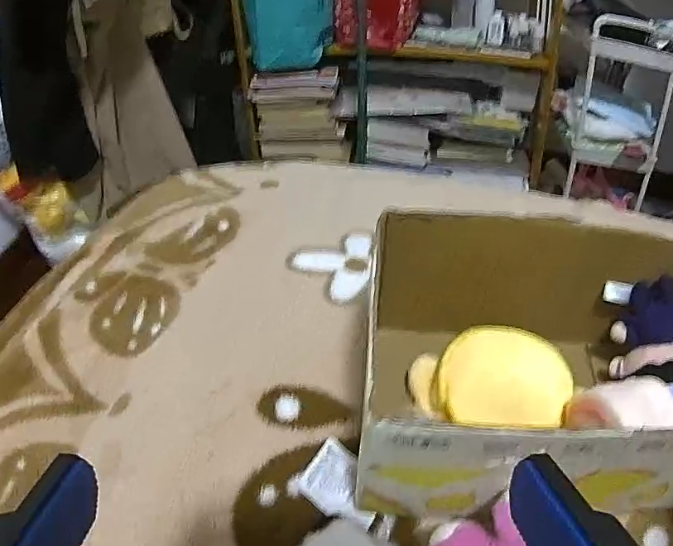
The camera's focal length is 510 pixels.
* **depth at pixel (x=305, y=58):** 101.0 centimetres
* **pixel (x=73, y=416)–the open cardboard box at (x=632, y=475) distance:** 36.6 centimetres
* **direct distance the yellow plush at (x=502, y=375)–the white packet at (x=324, y=478):** 12.1 centimetres
* **nearest to cam (the small white cart at (x=635, y=106)|the purple-haired doll at (x=660, y=325)):** the purple-haired doll
* **measured distance the pale pink plush at (x=627, y=408) to the wooden shelf at (x=463, y=55):** 93.2 centimetres
* **camera depth of the pale pink plush at (x=627, y=408):** 22.6 centimetres
* **nearer of the wooden shelf at (x=463, y=55) and the white packet at (x=324, y=478):** the white packet
